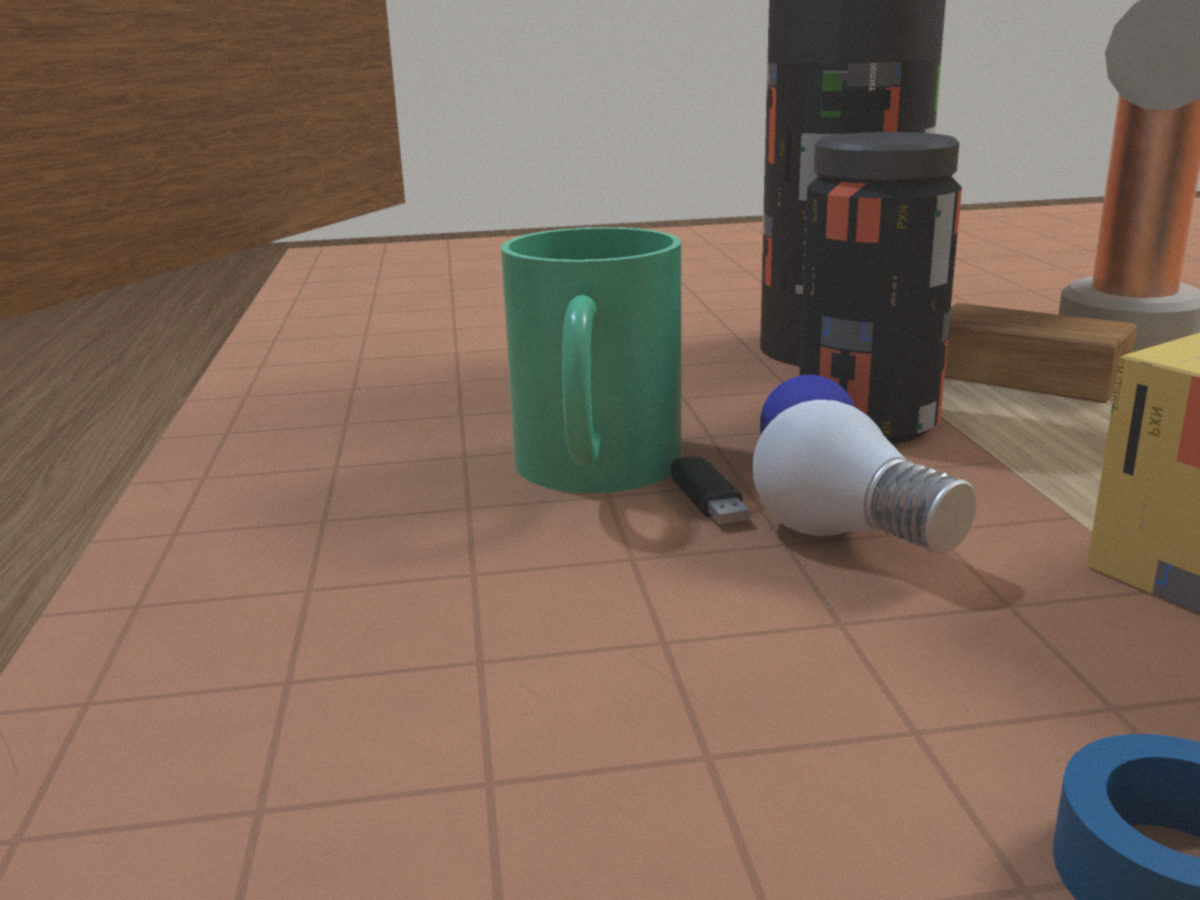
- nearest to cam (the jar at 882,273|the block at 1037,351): The jar
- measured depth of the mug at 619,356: 16.1 in
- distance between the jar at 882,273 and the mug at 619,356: 4.6 in
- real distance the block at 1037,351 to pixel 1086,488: 4.8 in
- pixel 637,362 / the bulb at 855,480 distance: 4.0 in
